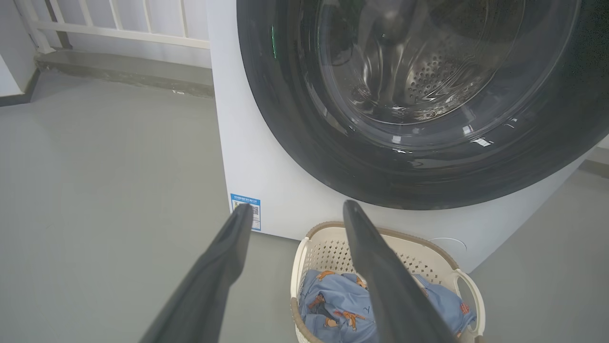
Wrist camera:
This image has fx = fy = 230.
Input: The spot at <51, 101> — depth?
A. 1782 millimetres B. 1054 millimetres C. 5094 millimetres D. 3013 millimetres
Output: B
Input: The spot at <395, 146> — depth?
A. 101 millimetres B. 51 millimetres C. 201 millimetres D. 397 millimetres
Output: D
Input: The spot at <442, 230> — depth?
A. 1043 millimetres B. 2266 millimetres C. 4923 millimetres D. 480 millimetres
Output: D
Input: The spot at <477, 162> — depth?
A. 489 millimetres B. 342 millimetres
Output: B
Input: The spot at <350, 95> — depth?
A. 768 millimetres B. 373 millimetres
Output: B
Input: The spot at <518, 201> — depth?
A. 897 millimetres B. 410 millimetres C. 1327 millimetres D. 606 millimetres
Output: B
